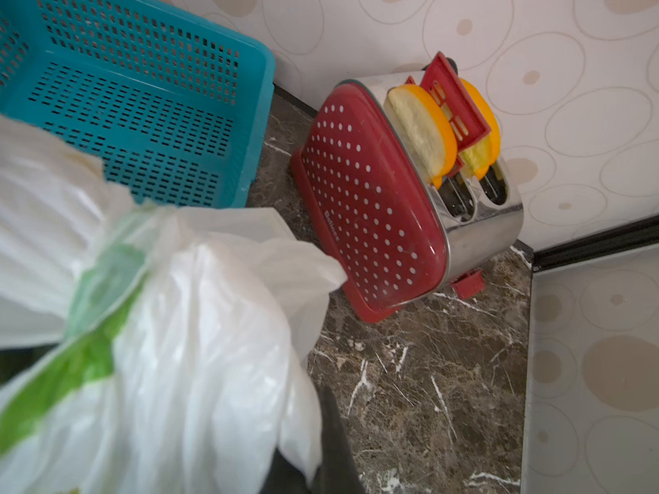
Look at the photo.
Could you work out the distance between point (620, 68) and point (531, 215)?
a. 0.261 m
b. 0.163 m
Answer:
a
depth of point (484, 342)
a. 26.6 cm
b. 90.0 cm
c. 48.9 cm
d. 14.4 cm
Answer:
c
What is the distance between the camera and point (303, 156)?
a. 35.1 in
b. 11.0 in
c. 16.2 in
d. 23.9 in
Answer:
c
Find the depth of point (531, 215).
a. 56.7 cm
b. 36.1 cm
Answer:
a
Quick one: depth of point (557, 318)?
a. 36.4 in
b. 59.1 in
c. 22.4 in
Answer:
c
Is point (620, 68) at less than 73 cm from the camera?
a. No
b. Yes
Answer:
b
